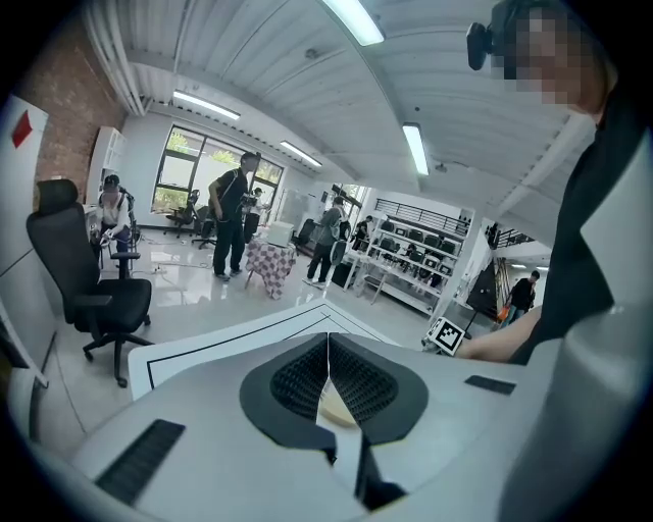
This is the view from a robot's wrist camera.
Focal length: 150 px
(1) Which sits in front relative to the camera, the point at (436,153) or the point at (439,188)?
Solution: point at (436,153)
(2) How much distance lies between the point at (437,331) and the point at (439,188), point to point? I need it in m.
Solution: 4.14
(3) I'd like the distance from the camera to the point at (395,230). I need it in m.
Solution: 3.44
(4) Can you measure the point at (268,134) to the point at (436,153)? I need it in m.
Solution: 3.70
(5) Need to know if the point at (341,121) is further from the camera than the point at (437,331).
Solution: yes
